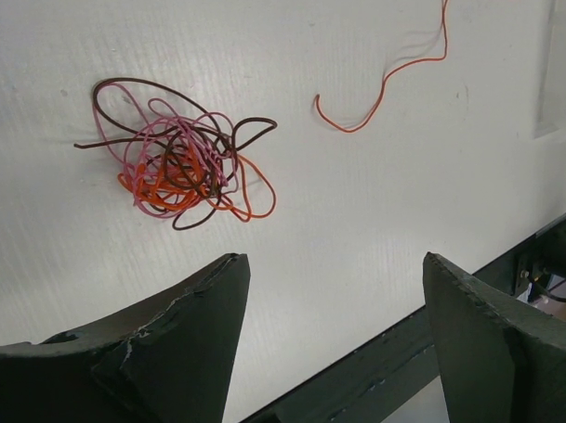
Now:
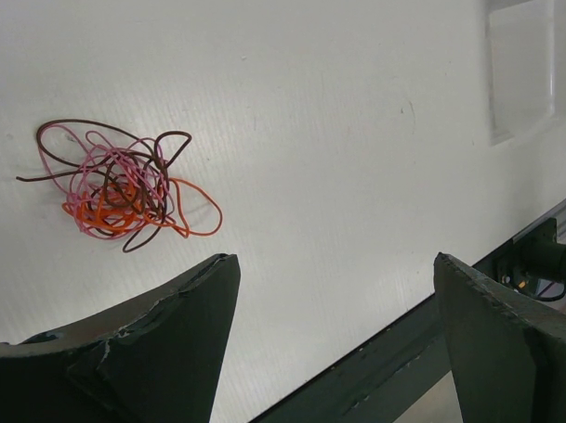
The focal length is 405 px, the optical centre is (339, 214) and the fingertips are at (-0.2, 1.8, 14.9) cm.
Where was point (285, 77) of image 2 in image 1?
[351, 49]
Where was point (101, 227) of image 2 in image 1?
[155, 203]
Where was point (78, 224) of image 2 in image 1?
[133, 198]
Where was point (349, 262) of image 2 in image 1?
[385, 250]
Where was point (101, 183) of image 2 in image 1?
[157, 153]
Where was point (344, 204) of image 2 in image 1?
[388, 190]
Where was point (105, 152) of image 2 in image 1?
[166, 120]
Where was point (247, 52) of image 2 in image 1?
[317, 17]
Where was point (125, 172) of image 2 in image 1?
[185, 144]
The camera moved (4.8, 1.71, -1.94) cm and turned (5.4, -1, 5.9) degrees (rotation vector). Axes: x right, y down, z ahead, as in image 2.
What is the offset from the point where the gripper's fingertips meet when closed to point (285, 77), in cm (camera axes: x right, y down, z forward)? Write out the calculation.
Match in image 1: (351, 49)
Lens distortion: small
Corrected for the turn = (351, 49) rotated by (-5.4, 1, -5.9) degrees = (343, 91)
Disparity in x = 343 - 285 = 58 px
Pixels from centre = 343 - 339 = 4 px
Depth = (focal length × move right - pixels from centre × move ahead) / disparity = (405 × 4.8 - 4 × (-1.94)) / 58 = (1944 - (-7.76)) / 58 = 1951.76 / 58 = 33.7 cm
Right of the camera = (x - centre x) × depth / focal length = (285 - 339) × 33.7 / 405 = -4.5 cm
Down from the camera = (y - centre y) × depth / focal length = (77 - 214) × 33.7 / 405 = -11.4 cm
Offset = (right, down, depth) - fingertips = (-4.5, -11.4, 33.7) - (-0.2, 1.8, 14.9) = (-4.3, -13.2, 18.8) cm
Would closing now pinch that exact spot? no
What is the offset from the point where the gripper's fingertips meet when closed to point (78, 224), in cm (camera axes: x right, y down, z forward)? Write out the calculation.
Match in image 1: (133, 198)
Lens distortion: small
Corrected for the turn = (133, 198) rotated by (-5.4, 1, -5.9) degrees = (143, 257)
Disparity in x = 143 - 78 = 65 px
Pixels from centre = 143 - 339 = -196 px
Depth = (focal length × move right - pixels from centre × move ahead) / disparity = (405 × 4.8 - (-196) × (-1.94)) / 65 = (1944 - 380.24) / 65 = 1563.76 / 65 = 24.1 cm
Right of the camera ≈ -15.8 cm
Down from the camera ≈ 0.6 cm
Offset = (right, down, depth) - fingertips = (-15.8, 0.6, 24.1) - (-0.2, 1.8, 14.9) = (-15.6, -1.2, 9.2) cm
Would closing now pinch that exact spot? no
